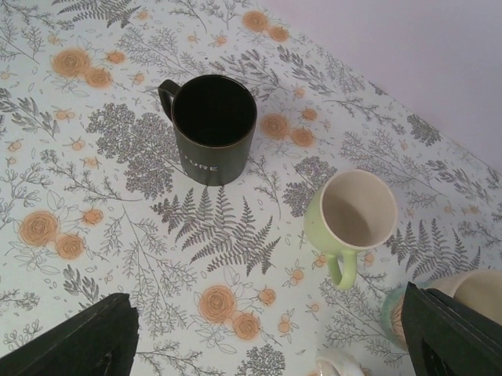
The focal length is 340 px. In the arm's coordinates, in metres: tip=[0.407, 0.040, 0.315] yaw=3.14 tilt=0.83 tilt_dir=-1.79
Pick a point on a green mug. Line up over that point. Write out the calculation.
Green mug: at (351, 217)
Going straight down, the gripper lands at: (220, 315)
Error right in the image ≈ 0.146 m
Error up in the image ≈ 0.110 m
Image right, in the arm's axes = (cos(yaw), sin(yaw)) = (cos(3.14), sin(3.14)) = (-1.000, 0.002)
Image up, in the arm's axes = (-sin(yaw), cos(yaw)) = (-0.002, -1.000)
Move = error right * image right + error up * image up = 0.146 * (-1.000, 0.002) + 0.110 * (-0.002, -1.000) = (-0.146, -0.110) m
New position = tip + move = (0.407, 0.040) + (-0.146, -0.110) = (0.261, -0.070) m
Length of the move = sqrt((-0.146)^2 + (-0.110)^2) = 0.183 m
Lined up to begin with (within 0.02 m)? 0.183 >= 0.02, so no
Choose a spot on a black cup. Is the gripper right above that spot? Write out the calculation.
Black cup: at (209, 109)
Going straight down, the gripper lands at: (220, 315)
Error right in the image ≈ -0.027 m
Error up in the image ≈ 0.217 m
Image right, in the arm's axes = (cos(yaw), sin(yaw)) = (cos(3.14), sin(3.14)) = (-1.000, 0.002)
Image up, in the arm's axes = (-sin(yaw), cos(yaw)) = (-0.002, -1.000)
Move = error right * image right + error up * image up = -0.027 * (-1.000, 0.002) + 0.217 * (-0.002, -1.000) = (0.027, -0.217) m
New position = tip + move = (0.407, 0.040) + (0.027, -0.217) = (0.434, -0.177) m
Length of the move = sqrt(0.027^2 + (-0.217)^2) = 0.219 m
Lined up (within 0.02 m)? 0.219 >= 0.02, so no
